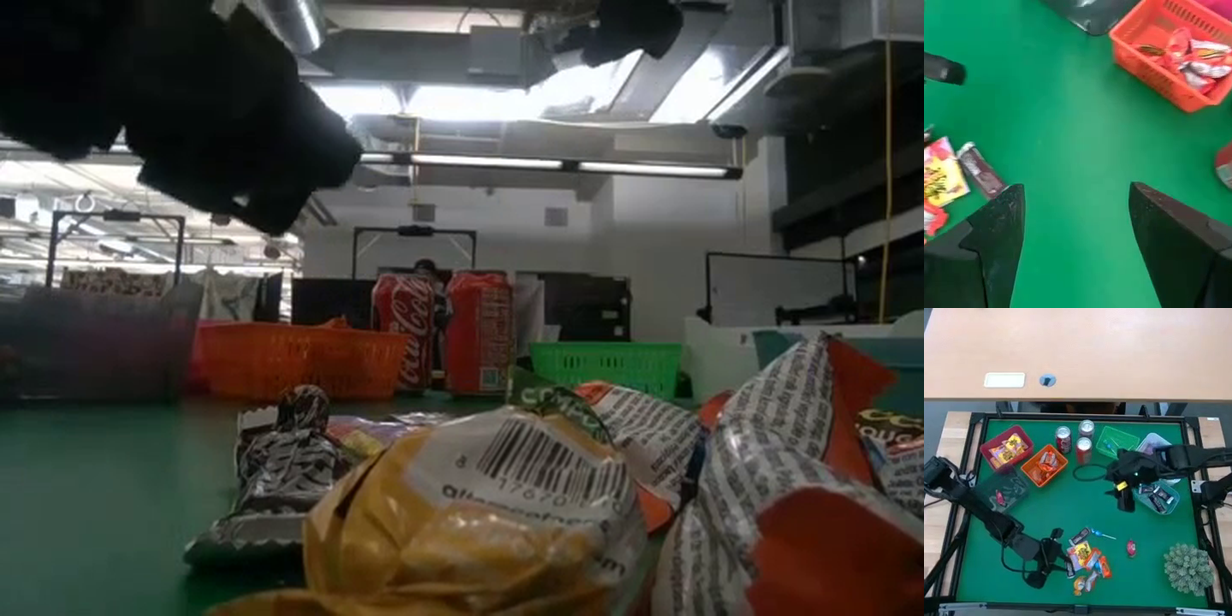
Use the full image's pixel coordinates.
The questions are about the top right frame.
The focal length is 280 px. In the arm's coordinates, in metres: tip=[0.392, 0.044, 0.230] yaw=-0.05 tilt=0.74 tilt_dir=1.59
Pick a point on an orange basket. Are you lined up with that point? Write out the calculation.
Orange basket: at (1187, 47)
Where the gripper would land if lowered vertically: (1070, 242)
Offset right in the image ≈ 0.151 m
Offset up in the image ≈ 0.227 m
Image right, in the arm's axes = (cos(yaw), sin(yaw)) = (cos(-0.05), sin(-0.05)) = (0.999, -0.050)
Image up, in the arm's axes = (-sin(yaw), cos(yaw)) = (0.050, 0.999)
Move = offset right × image right + offset up × image up = 0.151 × (0.999, -0.050) + 0.227 × (0.050, 0.999) = (0.162, 0.219) m
Target = tip + move = (0.392, 0.044) + (0.162, 0.219) = (0.554, 0.263) m
Distance to move = √(0.162² + 0.219²) = 0.272 m
Lined up (within 0.02 m)? 0.272 ≥ 0.02, so no
